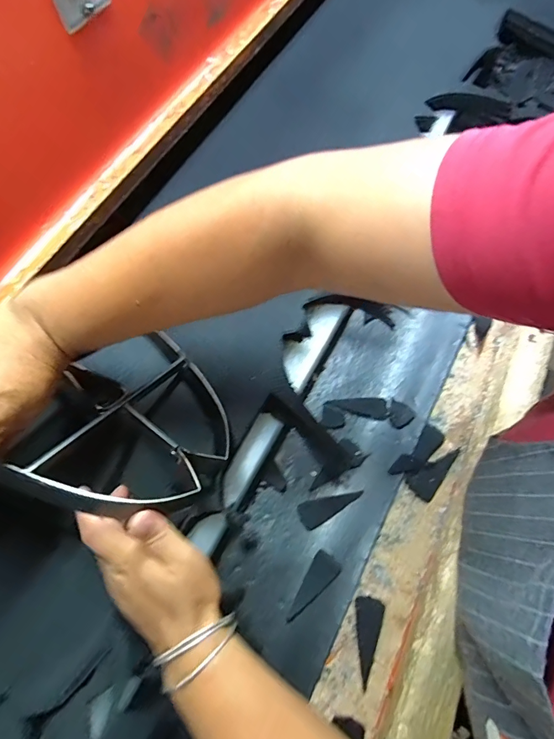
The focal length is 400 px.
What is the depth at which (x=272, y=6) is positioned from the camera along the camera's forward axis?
23.18 inches

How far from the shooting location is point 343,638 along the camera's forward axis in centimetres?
37.0

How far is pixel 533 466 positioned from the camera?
0.221 metres

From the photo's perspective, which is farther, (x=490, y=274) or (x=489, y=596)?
(x=489, y=596)

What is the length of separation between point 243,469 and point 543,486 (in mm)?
266

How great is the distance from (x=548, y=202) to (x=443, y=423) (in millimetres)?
321

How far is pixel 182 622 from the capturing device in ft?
0.983

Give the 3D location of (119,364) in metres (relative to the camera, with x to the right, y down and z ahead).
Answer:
(-0.169, -0.005, 0.433)

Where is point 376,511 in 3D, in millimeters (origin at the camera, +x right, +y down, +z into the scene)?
(101, 144, 411)

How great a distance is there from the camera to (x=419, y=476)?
0.423 m

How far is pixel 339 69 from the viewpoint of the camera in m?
0.975

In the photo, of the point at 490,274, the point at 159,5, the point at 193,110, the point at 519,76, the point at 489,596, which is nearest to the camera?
the point at 490,274

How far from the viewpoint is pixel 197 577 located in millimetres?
307

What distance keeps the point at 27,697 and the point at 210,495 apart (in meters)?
0.204

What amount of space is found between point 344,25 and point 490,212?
1003 mm

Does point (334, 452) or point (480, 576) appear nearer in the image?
point (480, 576)

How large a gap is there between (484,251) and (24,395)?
294mm

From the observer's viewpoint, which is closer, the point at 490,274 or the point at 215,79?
the point at 490,274

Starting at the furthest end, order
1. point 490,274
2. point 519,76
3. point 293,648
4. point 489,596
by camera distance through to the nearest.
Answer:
point 519,76, point 293,648, point 489,596, point 490,274

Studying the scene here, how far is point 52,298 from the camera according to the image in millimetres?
285

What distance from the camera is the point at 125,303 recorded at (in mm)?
286

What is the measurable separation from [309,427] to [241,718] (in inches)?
9.31

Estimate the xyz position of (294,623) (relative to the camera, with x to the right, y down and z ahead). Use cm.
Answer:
(1.7, 24.1, 38.6)
